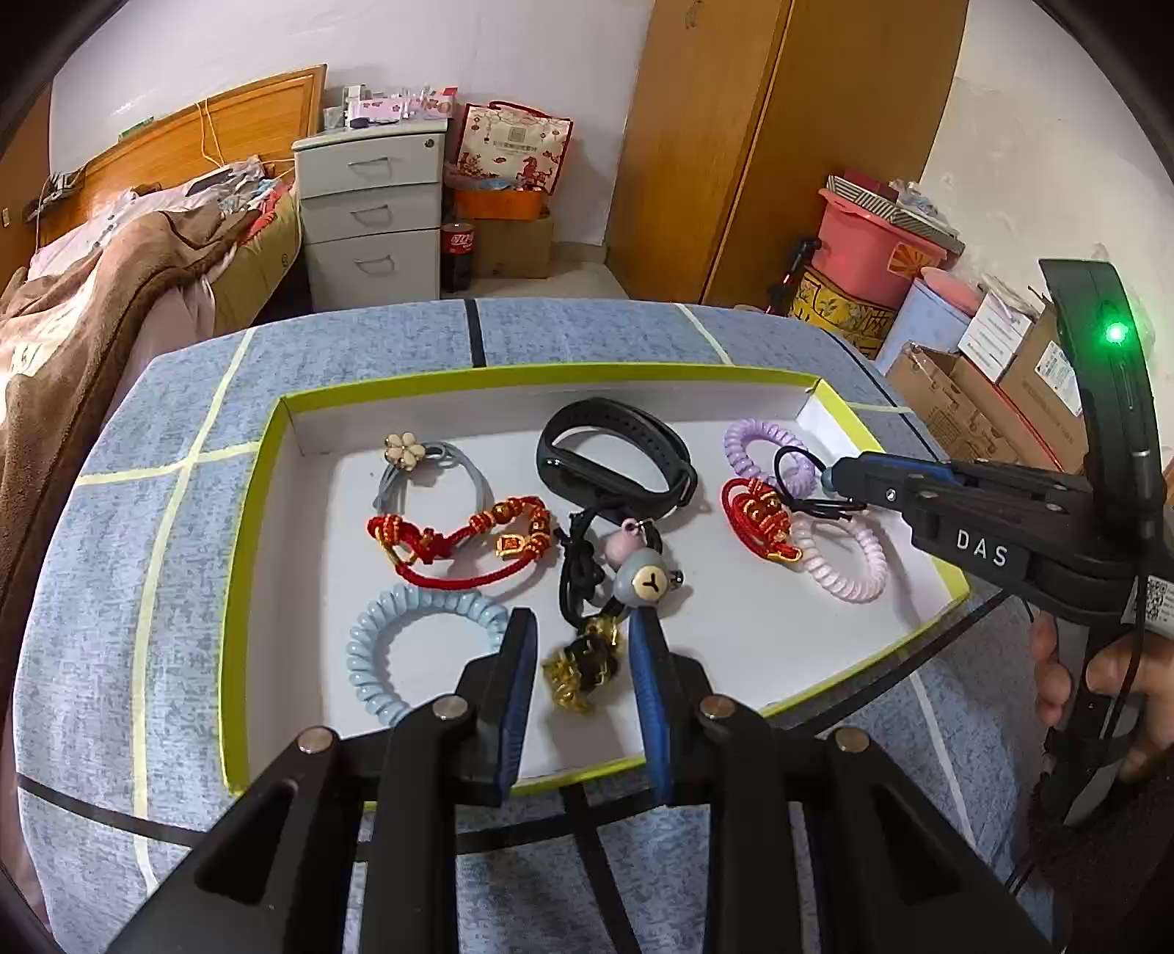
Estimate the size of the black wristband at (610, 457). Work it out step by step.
Actual size ≈ 6.6 cm
Edge pixels: (546, 426), (690, 497)
Size in pixels = sqrt((690 - 546)^2 + (497 - 426)^2) = 161 px
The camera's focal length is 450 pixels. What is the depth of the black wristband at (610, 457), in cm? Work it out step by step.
Distance from the camera = focal length * actual size / size in pixels = 450 * 6.6 / 161 = 18.4 cm
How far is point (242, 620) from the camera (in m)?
0.102
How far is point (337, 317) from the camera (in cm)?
24.6
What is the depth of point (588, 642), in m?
0.135
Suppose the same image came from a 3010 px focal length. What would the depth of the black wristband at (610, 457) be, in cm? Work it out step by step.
Distance from the camera = focal length * actual size / size in pixels = 3010 * 6.6 / 161 = 123.4 cm
